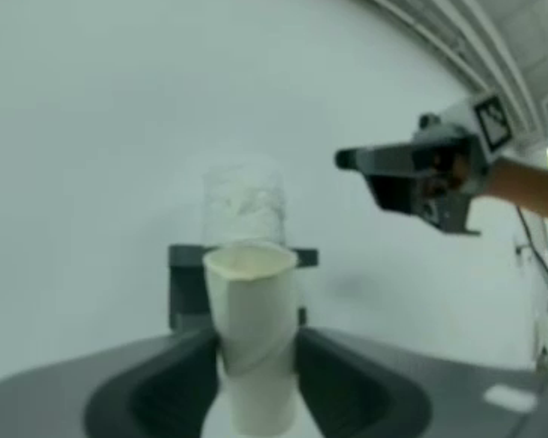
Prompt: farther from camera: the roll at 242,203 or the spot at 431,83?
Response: The spot at 431,83.

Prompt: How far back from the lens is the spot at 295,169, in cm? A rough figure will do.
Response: ~40 cm.

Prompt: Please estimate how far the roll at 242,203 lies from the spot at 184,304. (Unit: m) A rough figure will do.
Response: ~0.15 m.

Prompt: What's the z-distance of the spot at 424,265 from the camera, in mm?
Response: ~492 mm.

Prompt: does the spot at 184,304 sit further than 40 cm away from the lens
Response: No.

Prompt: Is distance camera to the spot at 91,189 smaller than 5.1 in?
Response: No.

